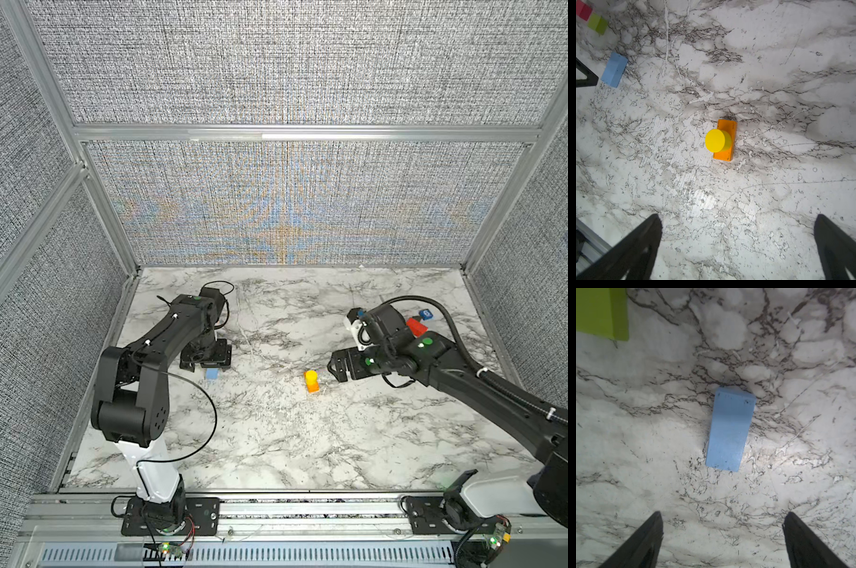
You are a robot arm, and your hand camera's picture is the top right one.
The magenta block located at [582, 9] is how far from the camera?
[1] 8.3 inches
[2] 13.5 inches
[2]
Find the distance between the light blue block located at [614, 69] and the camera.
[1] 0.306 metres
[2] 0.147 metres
[1]
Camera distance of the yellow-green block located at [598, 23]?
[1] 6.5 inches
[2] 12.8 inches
[2]
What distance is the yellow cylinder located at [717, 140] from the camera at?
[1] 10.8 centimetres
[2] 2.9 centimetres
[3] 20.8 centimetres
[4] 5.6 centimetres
[3]
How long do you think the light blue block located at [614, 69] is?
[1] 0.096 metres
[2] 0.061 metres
[2]
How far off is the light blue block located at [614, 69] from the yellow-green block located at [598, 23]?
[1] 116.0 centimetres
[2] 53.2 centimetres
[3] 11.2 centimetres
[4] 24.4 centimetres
[3]
